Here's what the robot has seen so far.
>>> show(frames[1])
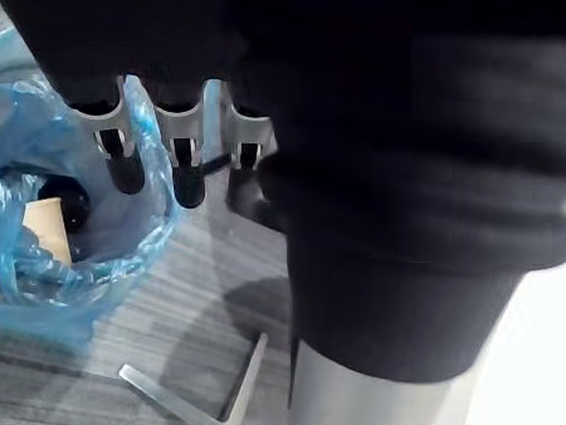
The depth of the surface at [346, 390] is 7.4 centimetres.
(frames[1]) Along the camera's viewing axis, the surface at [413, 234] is 6.2 centimetres out.
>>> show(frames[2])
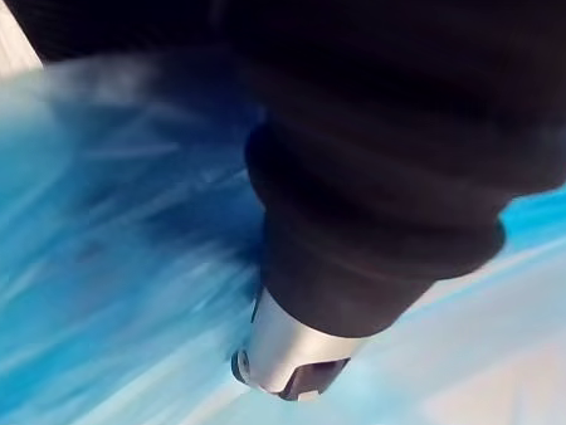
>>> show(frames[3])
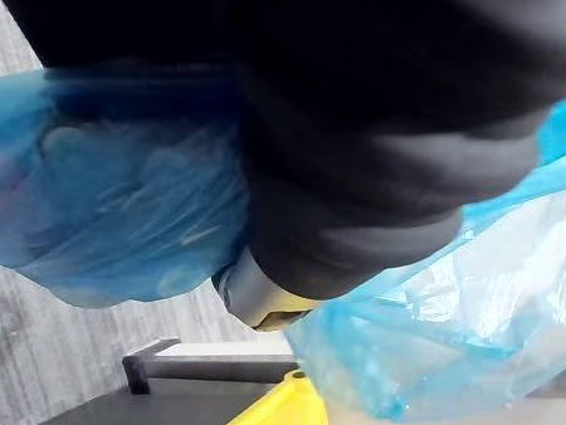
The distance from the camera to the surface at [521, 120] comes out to 6.5 centimetres.
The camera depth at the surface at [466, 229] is 13.4 centimetres.
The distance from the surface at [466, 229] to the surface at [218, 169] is 8.7 centimetres.
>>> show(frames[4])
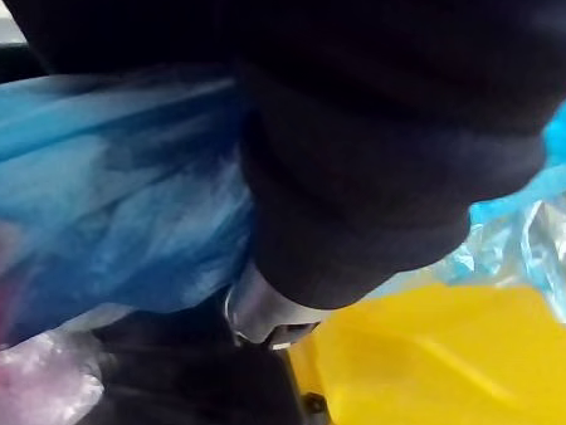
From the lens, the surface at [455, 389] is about 25.0 centimetres away.
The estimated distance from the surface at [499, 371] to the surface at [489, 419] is 3.2 centimetres.
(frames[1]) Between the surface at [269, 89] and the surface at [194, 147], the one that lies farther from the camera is the surface at [194, 147].
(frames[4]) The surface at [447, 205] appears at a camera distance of 8.2 centimetres.
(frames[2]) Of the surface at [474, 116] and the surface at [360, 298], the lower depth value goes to the surface at [474, 116].
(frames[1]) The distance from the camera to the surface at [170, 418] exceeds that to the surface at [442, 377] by 55.6 centimetres.
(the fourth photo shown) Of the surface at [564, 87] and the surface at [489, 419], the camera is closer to the surface at [564, 87].
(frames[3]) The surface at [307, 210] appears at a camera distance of 9.0 centimetres.
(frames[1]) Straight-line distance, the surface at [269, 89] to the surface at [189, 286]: 66.8 centimetres.
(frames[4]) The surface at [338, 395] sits 32.1 centimetres from the camera.
